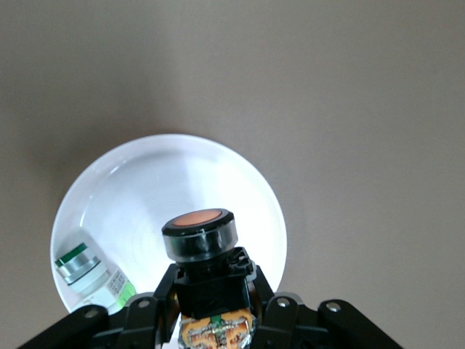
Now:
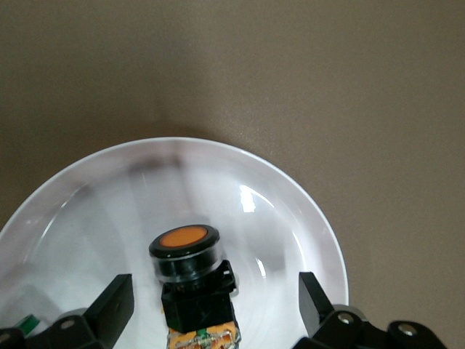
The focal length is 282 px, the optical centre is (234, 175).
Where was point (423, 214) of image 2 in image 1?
[346, 196]
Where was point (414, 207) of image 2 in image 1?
[340, 191]
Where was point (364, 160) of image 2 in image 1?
[305, 156]
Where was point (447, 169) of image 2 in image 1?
[363, 165]
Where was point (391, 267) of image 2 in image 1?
[324, 232]
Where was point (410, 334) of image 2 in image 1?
on the gripper
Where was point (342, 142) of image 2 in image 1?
[290, 143]
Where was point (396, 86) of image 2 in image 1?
[328, 108]
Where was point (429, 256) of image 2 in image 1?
[351, 226]
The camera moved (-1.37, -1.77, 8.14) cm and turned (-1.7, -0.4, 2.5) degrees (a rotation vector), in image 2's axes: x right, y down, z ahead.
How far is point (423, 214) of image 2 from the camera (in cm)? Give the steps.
Same point in image 1: (346, 196)
Lens distortion: small
Corrected for the turn = (346, 196) rotated by (1.7, 0.4, -2.5) degrees = (349, 183)
Disparity in x = 349 - 423 = -74 px
Pixels from centre = 349 - 234 = 115 px
Depth = (focal length * move right - pixels from centre * move ahead) / disparity = (282 * (-1.37) - 115 * 8.14) / (-74) = (-386.34 - 936.1) / (-74) = -1322.44 / (-74) = 17.9 cm
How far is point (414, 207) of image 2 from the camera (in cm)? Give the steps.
Same point in image 1: (340, 191)
Lens distortion: small
Corrected for the turn = (340, 191) rotated by (1.7, 0.4, -2.5) degrees = (343, 178)
Disparity in x = 343 - 414 = -71 px
Pixels from centre = 343 - 234 = 109 px
Depth = (focal length * move right - pixels from centre * move ahead) / disparity = (282 * (-1.37) - 109 * 8.14) / (-71) = (-386.34 - 887.26) / (-71) = -1273.6 / (-71) = 17.9 cm
